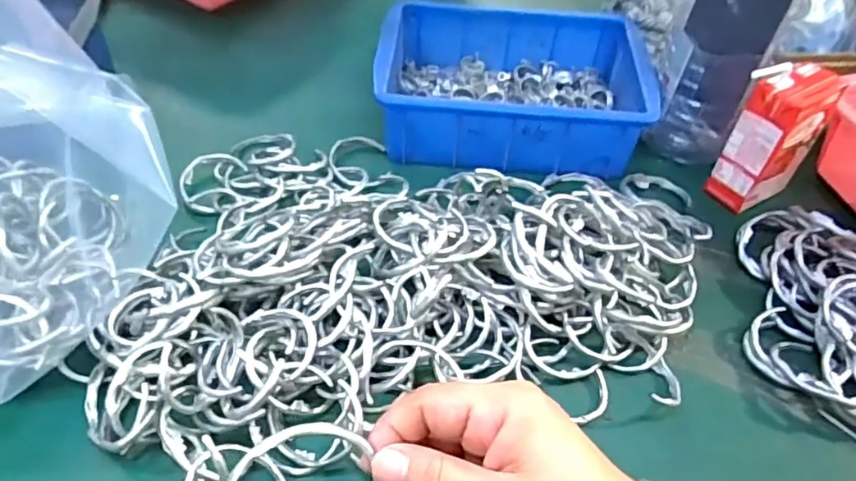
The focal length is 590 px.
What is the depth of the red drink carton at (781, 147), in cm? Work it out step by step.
Edge pixels: (811, 62), (736, 212)
Physical span ~ 14.3 cm
Span in pixels = sqrt((811 - 736)**2 + (212 - 62)**2) = 168 px
Distance = focal length * physical span / span in pixels = 590 * 14.3 / 168 = 50.2 cm
